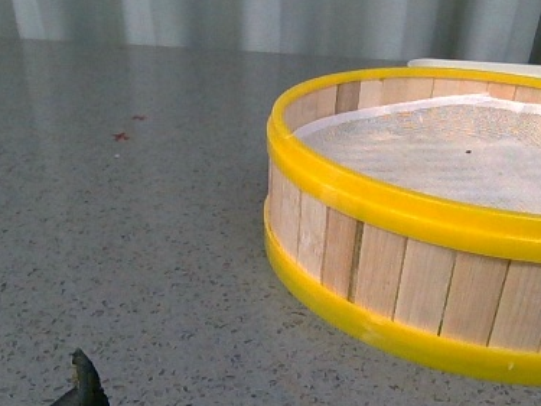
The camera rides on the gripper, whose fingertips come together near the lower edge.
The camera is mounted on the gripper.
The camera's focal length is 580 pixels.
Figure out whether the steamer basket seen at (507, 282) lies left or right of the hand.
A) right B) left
A)
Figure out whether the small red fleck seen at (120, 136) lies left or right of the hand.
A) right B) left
B)
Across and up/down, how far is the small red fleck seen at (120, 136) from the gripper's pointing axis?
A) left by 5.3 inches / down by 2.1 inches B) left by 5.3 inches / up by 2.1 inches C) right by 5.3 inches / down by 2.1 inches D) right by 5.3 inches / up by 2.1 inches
A)
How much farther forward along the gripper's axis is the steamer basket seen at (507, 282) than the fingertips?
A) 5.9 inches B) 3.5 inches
B)
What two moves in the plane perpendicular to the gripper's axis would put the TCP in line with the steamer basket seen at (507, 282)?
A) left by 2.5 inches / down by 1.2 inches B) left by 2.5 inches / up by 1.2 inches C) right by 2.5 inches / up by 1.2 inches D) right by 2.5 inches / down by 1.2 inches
D)
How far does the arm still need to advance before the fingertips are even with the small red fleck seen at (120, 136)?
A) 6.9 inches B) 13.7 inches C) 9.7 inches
B)
